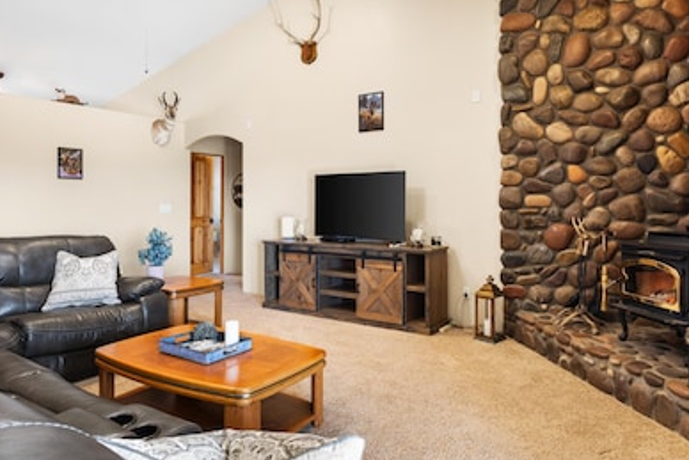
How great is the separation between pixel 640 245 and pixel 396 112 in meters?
2.55

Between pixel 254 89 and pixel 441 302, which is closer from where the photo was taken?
pixel 441 302

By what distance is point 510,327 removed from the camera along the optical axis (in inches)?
168

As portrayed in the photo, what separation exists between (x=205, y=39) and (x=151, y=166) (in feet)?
5.55

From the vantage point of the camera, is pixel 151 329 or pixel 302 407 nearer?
pixel 302 407

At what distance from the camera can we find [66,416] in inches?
64.5

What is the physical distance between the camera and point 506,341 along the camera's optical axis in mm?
4152

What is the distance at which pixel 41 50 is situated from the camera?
563cm

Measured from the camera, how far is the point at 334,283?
526 cm

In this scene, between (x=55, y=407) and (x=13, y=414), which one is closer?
(x=13, y=414)

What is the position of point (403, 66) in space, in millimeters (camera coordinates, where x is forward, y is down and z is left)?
(4809, -1619, -600)

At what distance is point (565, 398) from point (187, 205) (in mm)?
5077

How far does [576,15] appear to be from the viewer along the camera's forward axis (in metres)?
3.92

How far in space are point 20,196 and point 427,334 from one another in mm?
4069

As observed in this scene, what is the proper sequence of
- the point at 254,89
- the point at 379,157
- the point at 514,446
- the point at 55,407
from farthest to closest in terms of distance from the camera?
1. the point at 254,89
2. the point at 379,157
3. the point at 514,446
4. the point at 55,407

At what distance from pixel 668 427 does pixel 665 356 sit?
0.55 meters

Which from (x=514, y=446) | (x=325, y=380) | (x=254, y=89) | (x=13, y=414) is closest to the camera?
(x=13, y=414)

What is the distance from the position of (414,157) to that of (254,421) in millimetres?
3162

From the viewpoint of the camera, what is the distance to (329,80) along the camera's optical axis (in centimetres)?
534

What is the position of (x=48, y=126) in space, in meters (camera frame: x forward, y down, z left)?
(5.19, -1.05, 2.94)

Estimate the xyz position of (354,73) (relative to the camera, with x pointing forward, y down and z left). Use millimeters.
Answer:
(5146, -1644, -118)

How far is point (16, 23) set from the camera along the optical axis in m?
5.05

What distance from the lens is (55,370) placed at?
11.0ft
